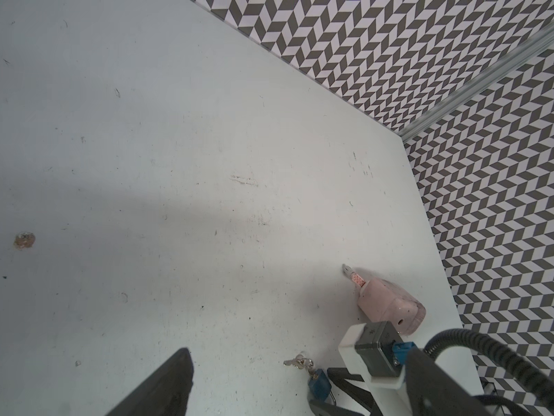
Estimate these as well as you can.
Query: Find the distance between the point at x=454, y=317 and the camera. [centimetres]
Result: 52.8
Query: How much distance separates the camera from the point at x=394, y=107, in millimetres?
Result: 692
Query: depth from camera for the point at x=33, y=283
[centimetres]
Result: 17.9
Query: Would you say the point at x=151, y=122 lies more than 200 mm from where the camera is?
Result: yes
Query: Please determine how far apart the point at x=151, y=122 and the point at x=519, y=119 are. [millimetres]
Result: 819
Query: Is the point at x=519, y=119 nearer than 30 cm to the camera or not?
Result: no
